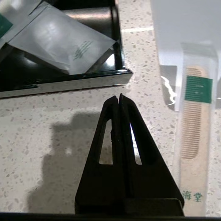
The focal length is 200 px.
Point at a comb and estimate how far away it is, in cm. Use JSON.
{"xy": [195, 138], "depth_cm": 21.2}
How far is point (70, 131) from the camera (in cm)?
21.7
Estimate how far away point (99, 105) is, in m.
0.221
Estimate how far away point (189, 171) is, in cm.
20.7
